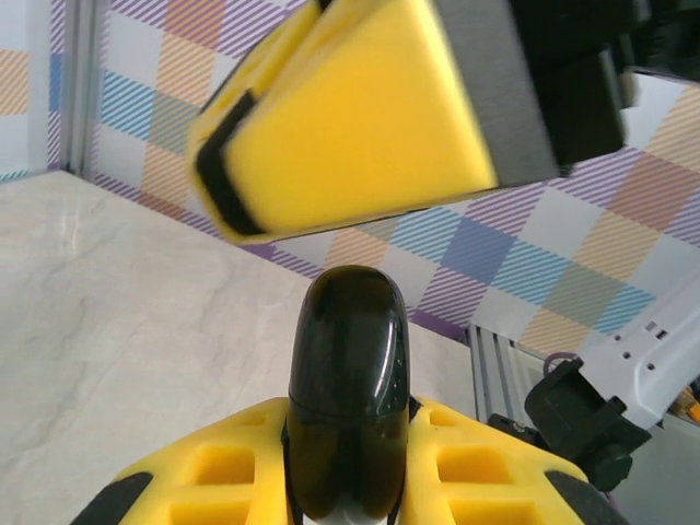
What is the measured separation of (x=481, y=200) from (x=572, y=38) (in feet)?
1.879

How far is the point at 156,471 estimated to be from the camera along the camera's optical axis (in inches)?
2.39

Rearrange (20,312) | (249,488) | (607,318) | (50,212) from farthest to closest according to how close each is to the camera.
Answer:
(607,318), (50,212), (20,312), (249,488)

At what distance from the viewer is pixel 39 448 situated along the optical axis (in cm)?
31.2

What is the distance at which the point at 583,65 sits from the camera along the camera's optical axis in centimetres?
9.7

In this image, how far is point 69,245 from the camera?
0.530 m

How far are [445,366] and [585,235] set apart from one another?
28.8 centimetres

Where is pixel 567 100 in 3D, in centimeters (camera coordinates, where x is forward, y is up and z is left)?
(10.2, 3.9, -5.3)

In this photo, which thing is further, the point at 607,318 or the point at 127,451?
the point at 607,318

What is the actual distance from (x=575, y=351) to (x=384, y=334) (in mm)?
750

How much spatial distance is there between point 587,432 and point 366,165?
0.373 metres

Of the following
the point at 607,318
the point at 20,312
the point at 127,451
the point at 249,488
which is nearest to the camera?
the point at 249,488

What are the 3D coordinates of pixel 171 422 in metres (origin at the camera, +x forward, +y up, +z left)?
(0.368, -0.137, 0.149)

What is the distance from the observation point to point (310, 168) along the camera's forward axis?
6.2 centimetres

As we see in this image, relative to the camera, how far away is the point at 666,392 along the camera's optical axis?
33.1 cm

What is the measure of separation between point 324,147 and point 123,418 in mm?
375

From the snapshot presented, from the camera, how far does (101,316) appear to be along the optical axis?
44.5cm

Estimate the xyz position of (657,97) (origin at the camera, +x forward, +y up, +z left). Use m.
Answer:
(0.546, 0.214, -0.404)

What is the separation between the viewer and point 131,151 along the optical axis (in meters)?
0.735

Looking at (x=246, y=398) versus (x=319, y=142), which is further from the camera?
(x=246, y=398)

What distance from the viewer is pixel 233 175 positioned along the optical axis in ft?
0.209

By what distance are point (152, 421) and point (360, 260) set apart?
16.90 inches

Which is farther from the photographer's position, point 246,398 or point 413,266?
point 413,266
